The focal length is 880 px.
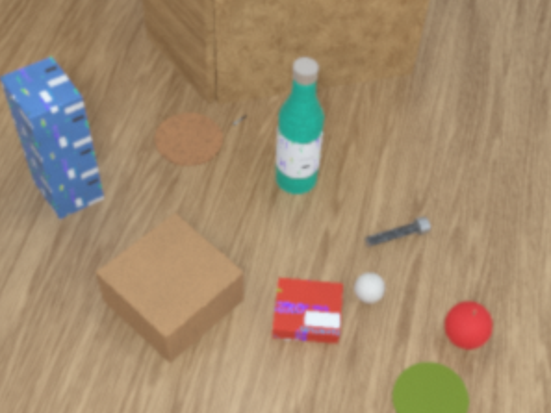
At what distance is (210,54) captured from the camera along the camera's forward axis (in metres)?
1.261

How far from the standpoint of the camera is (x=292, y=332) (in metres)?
1.110

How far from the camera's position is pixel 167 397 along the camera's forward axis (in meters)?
1.083

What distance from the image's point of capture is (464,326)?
1.085 metres

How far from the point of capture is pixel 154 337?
1.083 meters

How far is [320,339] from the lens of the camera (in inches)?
44.11

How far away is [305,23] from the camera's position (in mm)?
1248

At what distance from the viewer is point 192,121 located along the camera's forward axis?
1.322m

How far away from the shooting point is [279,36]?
1258 millimetres
